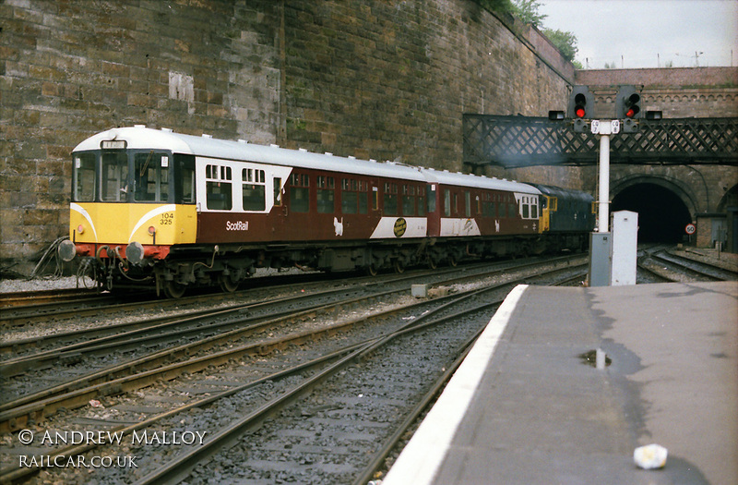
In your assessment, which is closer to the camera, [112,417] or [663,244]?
[112,417]

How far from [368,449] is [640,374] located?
7.16ft

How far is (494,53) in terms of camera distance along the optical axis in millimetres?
39875

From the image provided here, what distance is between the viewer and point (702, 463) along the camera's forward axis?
134 inches

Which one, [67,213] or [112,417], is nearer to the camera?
[112,417]

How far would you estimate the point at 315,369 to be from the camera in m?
8.10

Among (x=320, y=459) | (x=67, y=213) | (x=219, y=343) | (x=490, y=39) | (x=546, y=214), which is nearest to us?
(x=320, y=459)

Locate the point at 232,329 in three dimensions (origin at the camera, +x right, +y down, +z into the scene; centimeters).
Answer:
(-205, 130, 1037)

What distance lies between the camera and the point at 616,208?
202ft

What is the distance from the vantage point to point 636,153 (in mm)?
34156

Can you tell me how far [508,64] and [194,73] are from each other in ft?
86.0

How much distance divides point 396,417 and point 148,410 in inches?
88.3

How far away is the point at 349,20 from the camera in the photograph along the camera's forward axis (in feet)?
89.7

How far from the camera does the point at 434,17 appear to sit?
1315 inches

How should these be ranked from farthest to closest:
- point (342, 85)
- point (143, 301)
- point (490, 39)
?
point (490, 39) > point (342, 85) > point (143, 301)

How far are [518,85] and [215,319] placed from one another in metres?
36.8

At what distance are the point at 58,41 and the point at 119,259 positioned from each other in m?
7.34

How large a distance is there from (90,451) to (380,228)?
1441 cm

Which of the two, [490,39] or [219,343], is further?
[490,39]

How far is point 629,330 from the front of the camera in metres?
7.14

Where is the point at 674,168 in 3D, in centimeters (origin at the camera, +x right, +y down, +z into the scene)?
(2179, -526, 4941)

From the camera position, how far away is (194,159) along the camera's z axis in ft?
42.5

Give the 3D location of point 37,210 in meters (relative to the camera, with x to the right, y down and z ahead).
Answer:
(-8.01, -0.78, 16.75)
